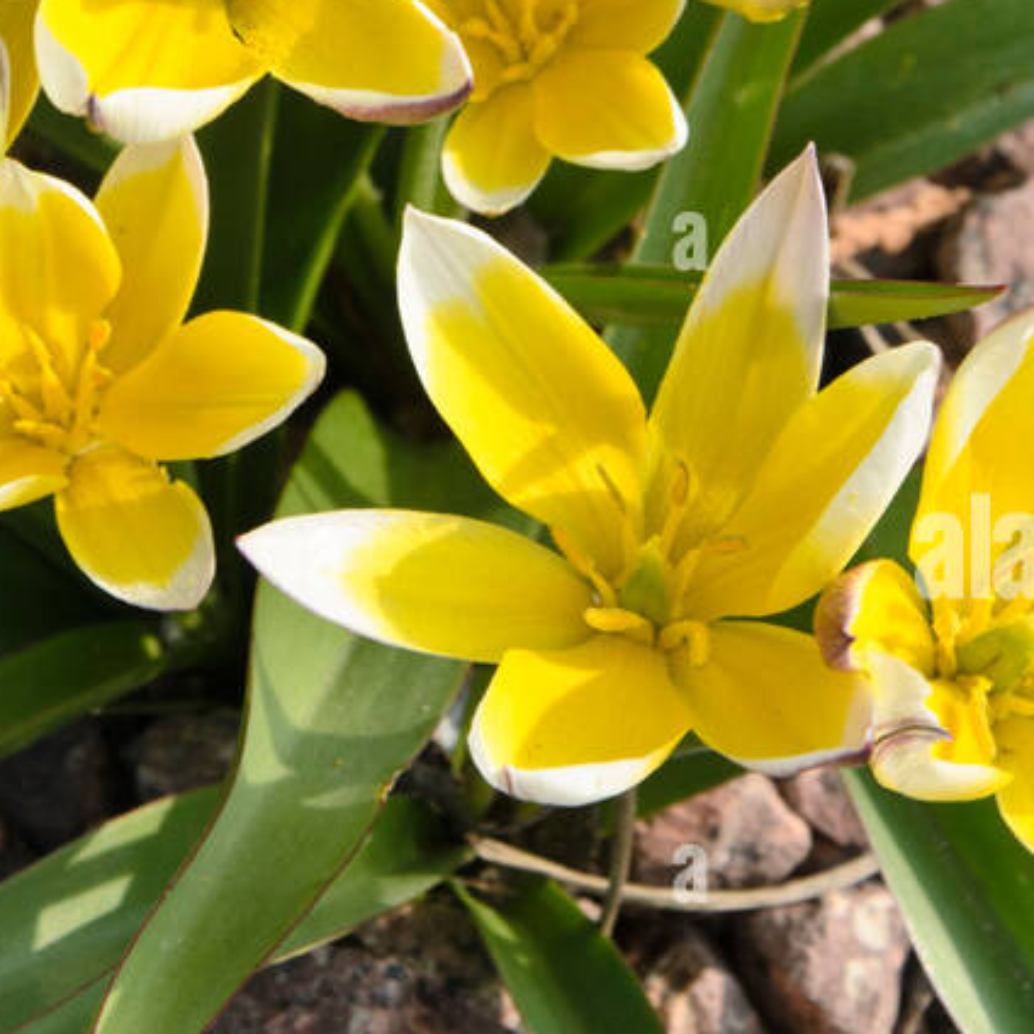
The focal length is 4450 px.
Distance of the tulip petal @ (526, 388) from the lens in millimetres? Answer in JSON.
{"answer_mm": 363}
What's the depth to pixel (186, 405) in millimetres? Answer in JSON.
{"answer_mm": 366}
Where along the depth axis is pixel (602, 614), counting from the camera in millimetres? Answer in JSON.
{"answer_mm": 358}
What's the range from the camera to pixel (677, 699) in millimetres? Answer in JSON.
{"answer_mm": 355}
Tell me the distance from the viewpoint to pixel (962, 538). Answer in millimetres. Answer in JSON.
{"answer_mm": 358}
What is the Euclidean distance between the tulip petal @ (526, 388) and pixel (186, 405) in millimetres? Answer in JSON.
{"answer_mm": 28}
